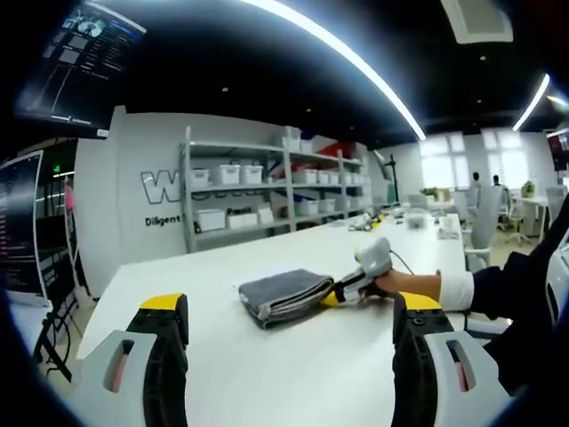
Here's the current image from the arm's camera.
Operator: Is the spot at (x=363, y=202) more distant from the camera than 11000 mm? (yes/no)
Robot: no
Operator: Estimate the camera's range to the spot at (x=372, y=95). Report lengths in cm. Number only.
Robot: 299.7
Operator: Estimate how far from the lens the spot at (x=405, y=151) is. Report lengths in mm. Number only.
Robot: 5169
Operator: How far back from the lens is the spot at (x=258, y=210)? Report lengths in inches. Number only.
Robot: 118.1
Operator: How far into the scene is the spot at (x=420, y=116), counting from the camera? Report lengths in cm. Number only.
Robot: 352.3
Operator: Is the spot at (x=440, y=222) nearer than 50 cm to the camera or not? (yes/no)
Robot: no
